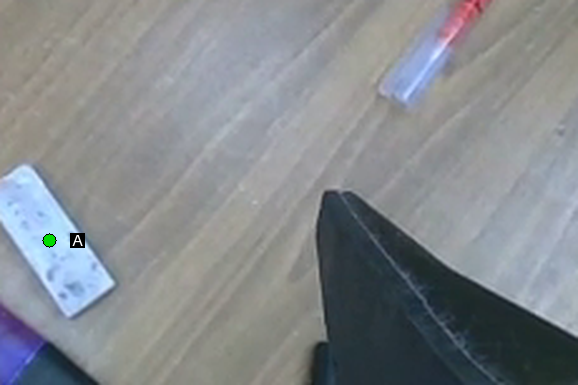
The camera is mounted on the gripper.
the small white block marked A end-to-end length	55 millimeters
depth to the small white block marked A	345 millimeters
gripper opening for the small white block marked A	21 millimeters
